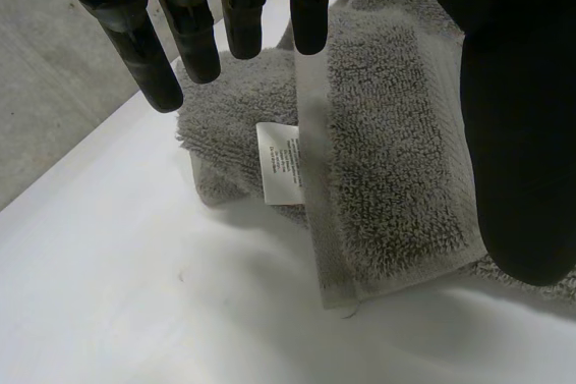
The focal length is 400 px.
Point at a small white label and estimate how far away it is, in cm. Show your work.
Pixel: (277, 138)
Edges: (260, 165), (299, 162)
Size in pixels = √((299 − 260)² + (165 − 162)²) = 39 px
True size ≈ 1.9 cm
Distance from the camera = focal length × true size ÷ size in pixels = 400 × 1.9 ÷ 39 = 19.5 cm
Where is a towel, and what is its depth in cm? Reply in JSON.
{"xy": [390, 216], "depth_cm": 16.6}
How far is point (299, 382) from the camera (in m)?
0.154
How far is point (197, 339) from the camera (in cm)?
19.6
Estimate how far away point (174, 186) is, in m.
0.332
